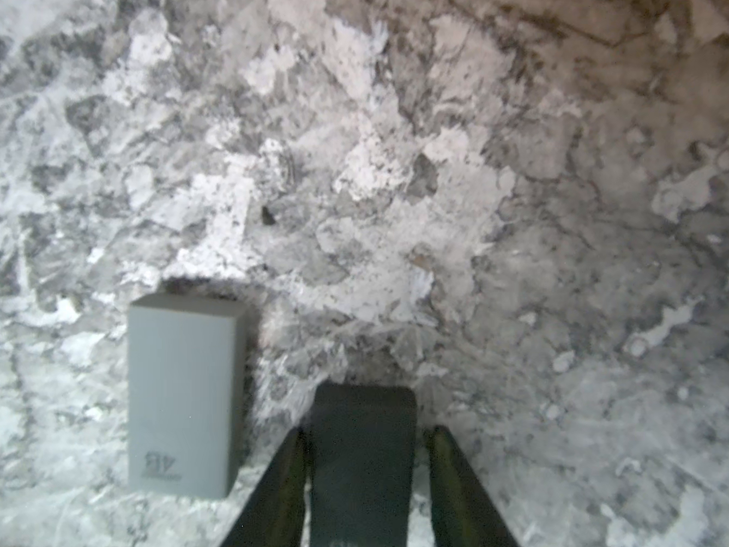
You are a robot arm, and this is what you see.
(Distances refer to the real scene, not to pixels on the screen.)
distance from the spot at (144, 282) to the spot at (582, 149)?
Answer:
In the real scene, the spot at (144, 282) and the spot at (582, 149) are separated by 10.9 centimeters, point to point.
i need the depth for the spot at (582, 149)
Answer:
Along the camera's viewing axis, the spot at (582, 149) is 8.2 centimeters out.
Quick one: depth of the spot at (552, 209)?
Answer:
The spot at (552, 209) lies at roughly 8.6 centimeters from the camera.
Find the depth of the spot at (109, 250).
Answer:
The range from the camera to the spot at (109, 250) is 9.0 centimeters.
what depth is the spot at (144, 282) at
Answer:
In camera coordinates, the spot at (144, 282) has a depth of 9.1 centimeters.
